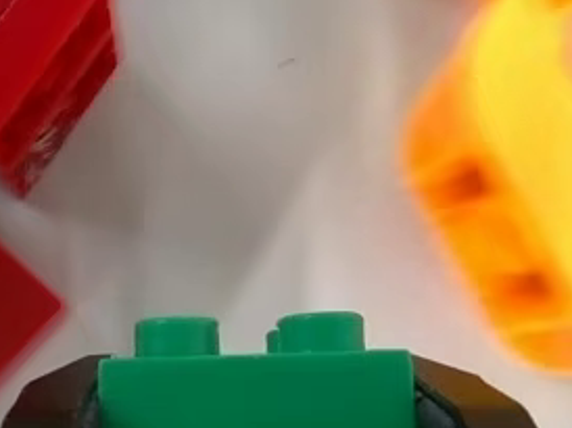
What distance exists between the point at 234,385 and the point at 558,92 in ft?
0.212

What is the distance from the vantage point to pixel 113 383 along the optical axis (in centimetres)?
8.3

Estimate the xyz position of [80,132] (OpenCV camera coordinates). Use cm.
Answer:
(-3.4, -1.3, 13.7)

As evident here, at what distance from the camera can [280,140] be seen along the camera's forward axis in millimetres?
143

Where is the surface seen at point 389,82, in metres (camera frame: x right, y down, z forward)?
(0.017, -0.022, 0.148)

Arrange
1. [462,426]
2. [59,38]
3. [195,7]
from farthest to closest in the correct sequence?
[195,7], [59,38], [462,426]

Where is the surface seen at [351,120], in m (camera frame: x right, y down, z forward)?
(0.011, -0.016, 0.145)

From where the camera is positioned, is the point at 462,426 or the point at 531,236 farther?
the point at 531,236

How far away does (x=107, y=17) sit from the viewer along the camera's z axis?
0.397ft

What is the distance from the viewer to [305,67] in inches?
5.75

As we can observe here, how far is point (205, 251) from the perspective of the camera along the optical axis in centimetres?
13.7

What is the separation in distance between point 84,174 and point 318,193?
0.129ft

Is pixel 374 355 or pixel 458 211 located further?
pixel 458 211

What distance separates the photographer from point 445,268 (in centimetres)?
14.4

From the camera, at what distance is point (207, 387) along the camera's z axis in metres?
0.083

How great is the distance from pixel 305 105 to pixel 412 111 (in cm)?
1.9

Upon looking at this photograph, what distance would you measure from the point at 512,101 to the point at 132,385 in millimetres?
66

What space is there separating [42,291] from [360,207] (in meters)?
0.056

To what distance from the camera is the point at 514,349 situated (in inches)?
5.33

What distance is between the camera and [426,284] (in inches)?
5.61

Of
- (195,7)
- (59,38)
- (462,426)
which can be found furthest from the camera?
(195,7)

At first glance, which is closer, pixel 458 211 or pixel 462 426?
pixel 462 426
